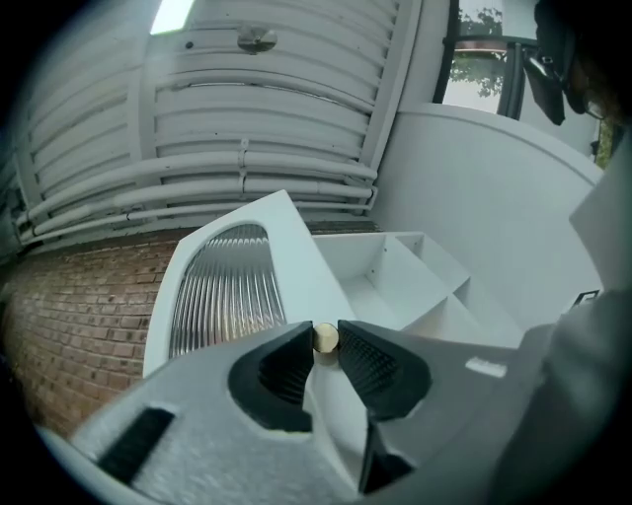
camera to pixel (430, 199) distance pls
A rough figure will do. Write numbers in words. Eighty-nine centimetres
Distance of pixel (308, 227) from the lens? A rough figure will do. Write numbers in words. One hundred nine centimetres
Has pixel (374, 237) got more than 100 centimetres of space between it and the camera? No
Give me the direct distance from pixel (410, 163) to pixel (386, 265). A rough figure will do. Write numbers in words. Ninety-six centimetres
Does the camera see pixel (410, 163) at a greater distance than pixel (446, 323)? Yes
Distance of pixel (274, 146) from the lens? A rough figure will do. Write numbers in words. One hundred two centimetres
